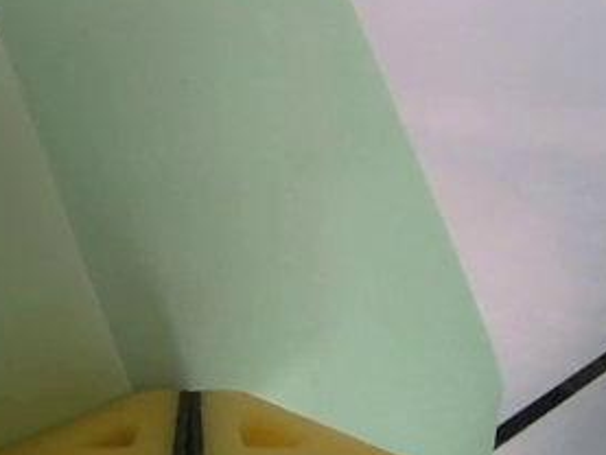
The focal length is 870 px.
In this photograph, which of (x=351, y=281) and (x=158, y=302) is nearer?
(x=158, y=302)

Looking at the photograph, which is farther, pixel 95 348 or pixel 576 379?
pixel 576 379

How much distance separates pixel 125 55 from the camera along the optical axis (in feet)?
0.27

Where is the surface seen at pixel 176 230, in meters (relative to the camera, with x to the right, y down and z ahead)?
(-0.013, 0.000, 0.090)

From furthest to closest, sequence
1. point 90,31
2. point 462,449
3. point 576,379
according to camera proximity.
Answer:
point 576,379, point 462,449, point 90,31

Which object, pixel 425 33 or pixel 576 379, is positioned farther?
pixel 576 379

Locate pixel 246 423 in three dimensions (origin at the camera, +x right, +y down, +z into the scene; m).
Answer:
(-0.006, 0.018, 0.084)

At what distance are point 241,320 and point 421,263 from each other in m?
0.03

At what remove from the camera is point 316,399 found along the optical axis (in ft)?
0.37

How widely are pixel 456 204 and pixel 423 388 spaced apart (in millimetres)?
26

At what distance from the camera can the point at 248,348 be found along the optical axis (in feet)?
0.33

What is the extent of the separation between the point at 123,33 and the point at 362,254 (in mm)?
45

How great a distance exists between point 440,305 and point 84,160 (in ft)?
0.20

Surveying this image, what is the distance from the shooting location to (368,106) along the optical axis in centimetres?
10.7

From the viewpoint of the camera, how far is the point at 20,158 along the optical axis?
0.07 metres

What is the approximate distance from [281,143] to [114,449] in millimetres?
38

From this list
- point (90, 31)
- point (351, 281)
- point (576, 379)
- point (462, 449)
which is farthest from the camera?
point (576, 379)

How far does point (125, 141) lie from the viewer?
0.08 m

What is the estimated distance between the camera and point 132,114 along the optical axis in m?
0.08

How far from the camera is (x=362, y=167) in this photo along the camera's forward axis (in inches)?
4.28

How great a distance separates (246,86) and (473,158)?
0.04 metres

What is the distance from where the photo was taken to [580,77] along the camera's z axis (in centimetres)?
13.9

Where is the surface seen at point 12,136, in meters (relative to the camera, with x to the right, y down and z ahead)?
(-0.026, -0.008, 0.073)
